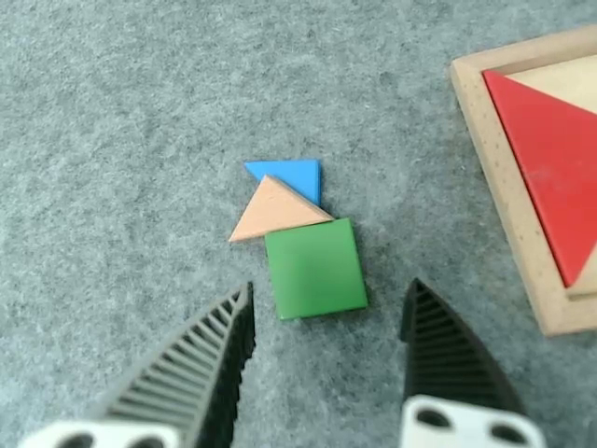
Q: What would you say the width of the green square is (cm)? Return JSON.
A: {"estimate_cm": 3.1}
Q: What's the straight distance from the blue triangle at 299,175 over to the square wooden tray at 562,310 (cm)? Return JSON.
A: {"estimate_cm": 10.2}
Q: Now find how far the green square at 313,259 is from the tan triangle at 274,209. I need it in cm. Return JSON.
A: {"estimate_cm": 2.4}
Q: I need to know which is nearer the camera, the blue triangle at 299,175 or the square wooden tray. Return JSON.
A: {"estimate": "square wooden tray"}
